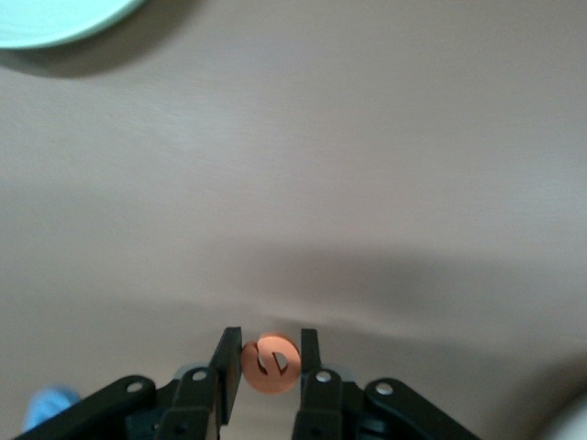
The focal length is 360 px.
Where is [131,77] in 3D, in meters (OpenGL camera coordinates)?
(-0.093, 0.081, -0.199)

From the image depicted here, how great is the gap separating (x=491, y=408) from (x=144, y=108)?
264 mm

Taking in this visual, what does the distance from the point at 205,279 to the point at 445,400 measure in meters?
0.157

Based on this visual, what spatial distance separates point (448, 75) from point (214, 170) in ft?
0.459

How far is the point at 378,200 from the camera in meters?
0.199

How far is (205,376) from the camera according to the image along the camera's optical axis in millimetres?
117

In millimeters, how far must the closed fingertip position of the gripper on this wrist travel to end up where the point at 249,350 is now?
16

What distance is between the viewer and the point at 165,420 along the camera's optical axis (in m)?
0.091

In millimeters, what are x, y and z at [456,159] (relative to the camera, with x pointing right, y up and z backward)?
(89, 35, -196)

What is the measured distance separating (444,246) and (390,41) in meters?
0.117

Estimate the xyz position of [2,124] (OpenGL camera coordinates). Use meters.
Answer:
(-0.169, 0.056, -0.203)

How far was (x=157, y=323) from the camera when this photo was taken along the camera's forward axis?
0.681ft

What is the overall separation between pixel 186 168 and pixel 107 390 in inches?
4.88

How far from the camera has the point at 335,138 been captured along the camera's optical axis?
19.8 cm

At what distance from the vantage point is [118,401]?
4.08 inches

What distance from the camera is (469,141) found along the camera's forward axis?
195 mm

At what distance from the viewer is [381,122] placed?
196mm

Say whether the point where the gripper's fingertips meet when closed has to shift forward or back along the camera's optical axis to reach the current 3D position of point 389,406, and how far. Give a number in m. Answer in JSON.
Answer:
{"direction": "back", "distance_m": 0.062}

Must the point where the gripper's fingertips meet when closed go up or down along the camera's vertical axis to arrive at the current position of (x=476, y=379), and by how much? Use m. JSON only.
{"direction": "down", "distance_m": 0.032}

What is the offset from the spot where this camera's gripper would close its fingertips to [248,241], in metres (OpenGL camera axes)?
(-0.016, 0.048, -0.039)

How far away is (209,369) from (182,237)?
9.9 cm

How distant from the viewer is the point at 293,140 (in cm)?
19.8
